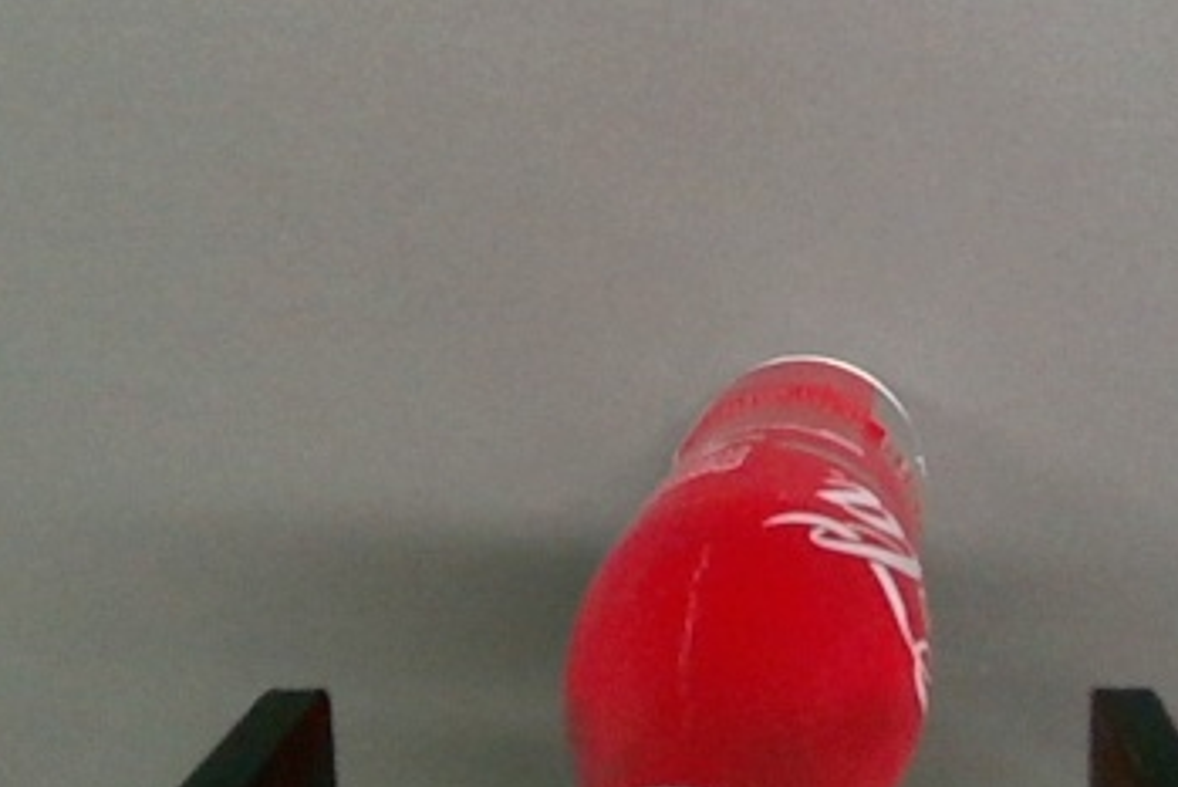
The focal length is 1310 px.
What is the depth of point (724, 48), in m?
0.284
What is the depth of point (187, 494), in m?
0.304
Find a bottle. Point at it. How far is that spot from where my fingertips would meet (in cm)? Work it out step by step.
Where the fingertips would meet: pixel (696, 716), depth ≈ 15.5 cm
Bottle: pixel (751, 629), depth ≈ 14.7 cm
Ahead = object depth − fingertip depth = 14.7 − 15.5 = -0.8 cm
Right of the fingertips ≈ 0.7 cm
Down from the fingertips ≈ -1.2 cm
Distance = √(ahead² + right² + down²) = √((-0.8)² + 0.7² + (-1.2)²) = 1.6 cm
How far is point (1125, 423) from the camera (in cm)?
28.8
